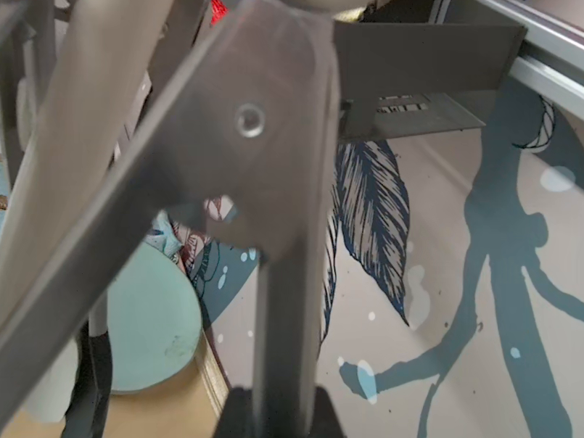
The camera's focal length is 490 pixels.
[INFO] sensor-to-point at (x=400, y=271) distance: 408 millimetres
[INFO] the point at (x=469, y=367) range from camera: 358 millimetres
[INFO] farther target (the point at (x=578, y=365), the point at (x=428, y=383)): the point at (x=428, y=383)
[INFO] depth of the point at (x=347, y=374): 443 millimetres
